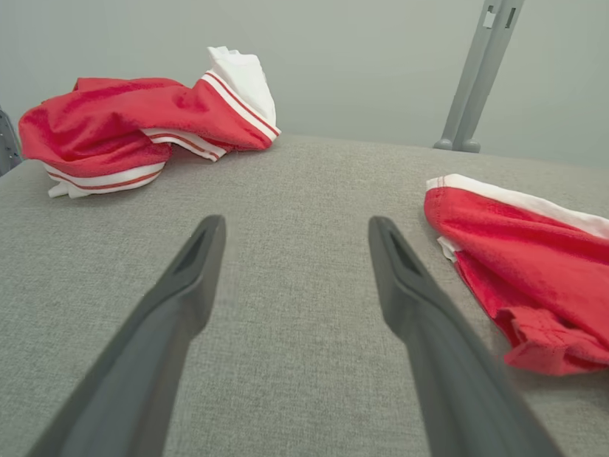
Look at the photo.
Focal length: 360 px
(1) For pixel column 427, row 344 and pixel column 98, row 57, whose distance to the camera is larger?
Options: pixel column 98, row 57 | pixel column 427, row 344
Solution: pixel column 98, row 57
(2) what is distance of pixel column 364, row 112 to the camera
Options: 68.6 centimetres | 126.2 centimetres
Solution: 68.6 centimetres
(3) is the camera less than 90 centimetres away from pixel column 473, row 23
Options: Yes | No
Solution: Yes
